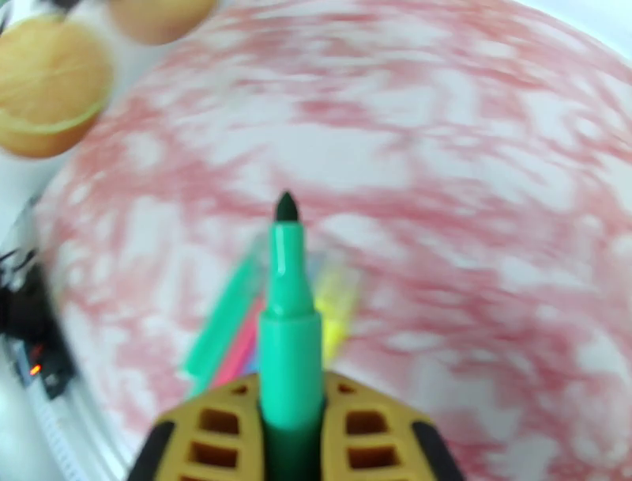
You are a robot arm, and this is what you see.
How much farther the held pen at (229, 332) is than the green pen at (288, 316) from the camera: 146mm.
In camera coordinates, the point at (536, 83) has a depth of 233mm.
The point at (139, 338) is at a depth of 246mm.
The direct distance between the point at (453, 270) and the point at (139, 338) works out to 250mm.
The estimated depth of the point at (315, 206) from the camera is 249mm.
